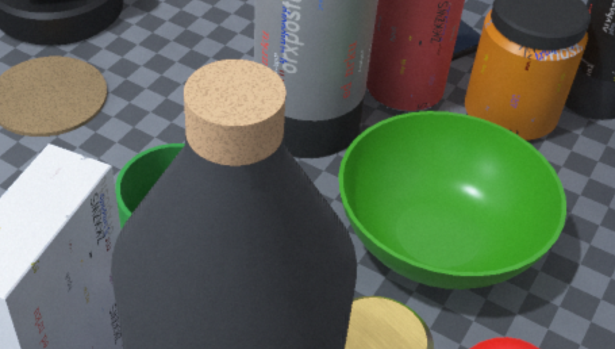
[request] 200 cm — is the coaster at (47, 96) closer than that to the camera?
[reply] yes
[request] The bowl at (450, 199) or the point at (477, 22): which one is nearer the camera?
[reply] bowl at (450, 199)
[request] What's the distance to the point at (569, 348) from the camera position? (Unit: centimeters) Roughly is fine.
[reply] 57
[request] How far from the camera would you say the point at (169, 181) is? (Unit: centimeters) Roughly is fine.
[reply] 27
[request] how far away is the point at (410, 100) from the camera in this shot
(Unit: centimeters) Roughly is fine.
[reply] 71
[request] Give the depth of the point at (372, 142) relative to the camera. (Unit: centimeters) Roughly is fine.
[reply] 63
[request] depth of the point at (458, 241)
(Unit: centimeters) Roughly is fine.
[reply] 62
